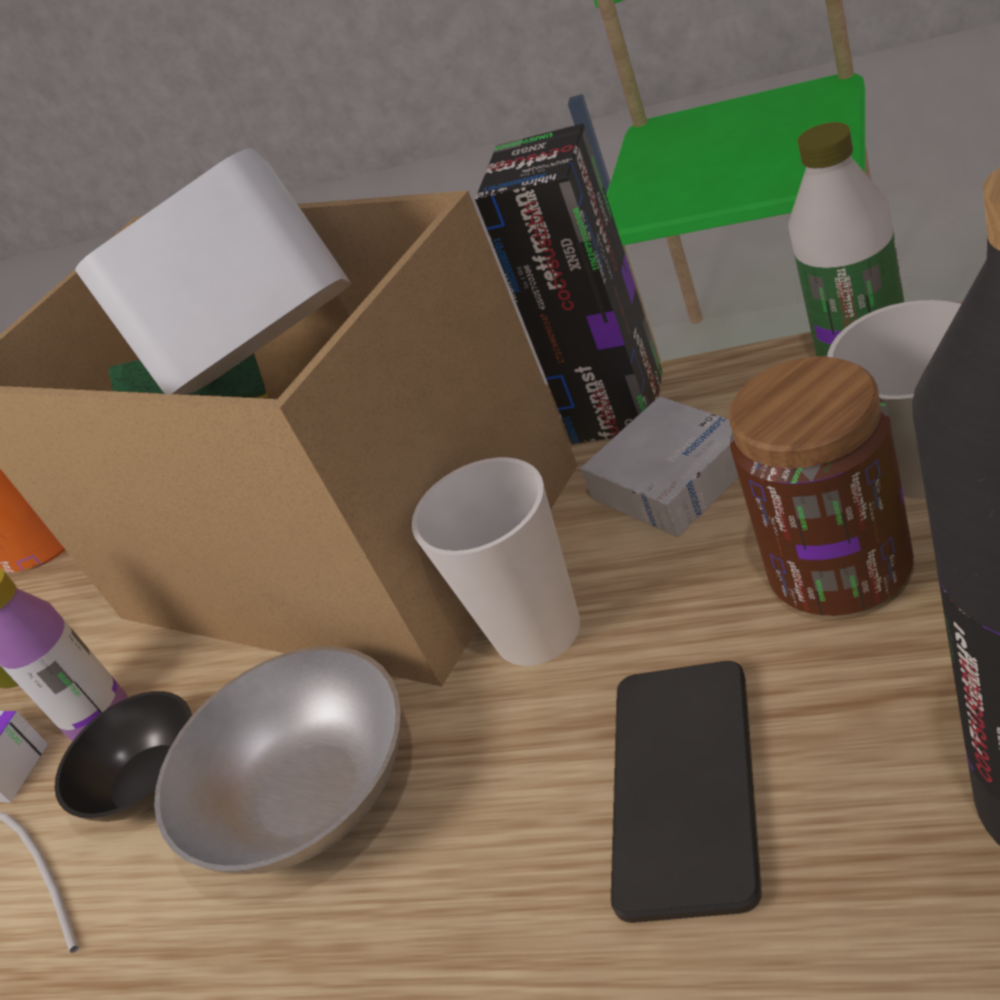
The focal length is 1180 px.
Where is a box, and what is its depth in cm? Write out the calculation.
Pixel: (664, 466)
Edges: (620, 510), (720, 417)
Apparent size = sqrt((720 - 620)^2 + (510 - 417)^2) = 137 px
Real size: about 8.9 cm
Distance = focal length * real size / apparent size = 1180 * 8.9 / 137 = 76.7 cm
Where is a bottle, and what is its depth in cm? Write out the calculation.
Pixel: (841, 237)
Edges: (820, 125), (860, 317)
Apparent size = sqrt((860 - 820)^2 + (317 - 125)^2) = 196 px
Real size: about 11.9 cm
Distance = focal length * real size / apparent size = 1180 * 11.9 / 196 = 71.6 cm
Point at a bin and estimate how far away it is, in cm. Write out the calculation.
Pixel: (213, 273)
Edges: (124, 336), (302, 212)
Apparent size = sqrt((302 - 124)^2 + (336 - 212)^2) = 217 px
Real size: about 12.4 cm
Distance = focal length * real size / apparent size = 1180 * 12.4 / 217 = 67.4 cm
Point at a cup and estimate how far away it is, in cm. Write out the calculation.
Pixel: (508, 568)
Edges: (466, 465), (520, 664)
Apparent size = sqrt((520 - 466)^2 + (664 - 465)^2) = 206 px
Real size: about 12.2 cm
Distance = focal length * real size / apparent size = 1180 * 12.2 / 206 = 69.9 cm
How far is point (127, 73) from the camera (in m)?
3.71
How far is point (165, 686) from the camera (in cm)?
80.3
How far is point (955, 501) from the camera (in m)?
0.39
